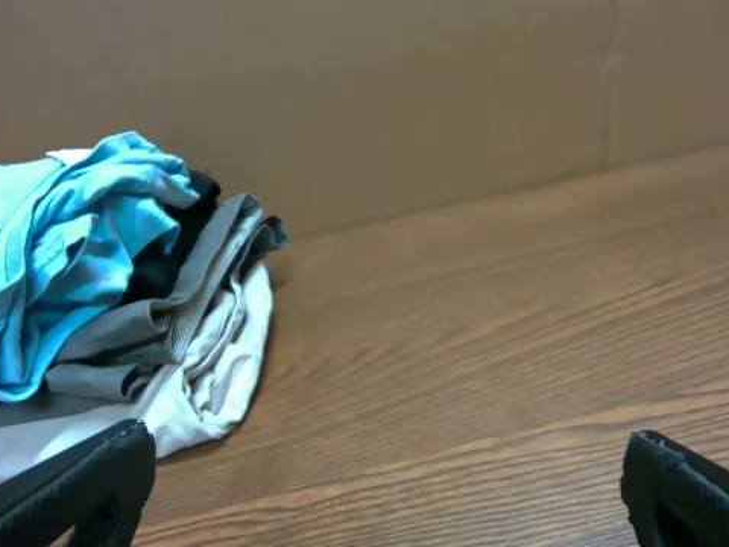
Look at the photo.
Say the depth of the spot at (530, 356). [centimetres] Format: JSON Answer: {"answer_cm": 36}
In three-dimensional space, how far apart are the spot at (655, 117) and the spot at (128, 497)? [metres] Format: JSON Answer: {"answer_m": 0.72}
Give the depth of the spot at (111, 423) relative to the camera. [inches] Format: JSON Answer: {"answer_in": 13}
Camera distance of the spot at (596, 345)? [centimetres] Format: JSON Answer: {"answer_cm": 36}
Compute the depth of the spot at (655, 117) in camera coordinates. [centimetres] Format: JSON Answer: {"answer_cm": 62}
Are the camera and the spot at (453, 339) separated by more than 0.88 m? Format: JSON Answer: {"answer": false}
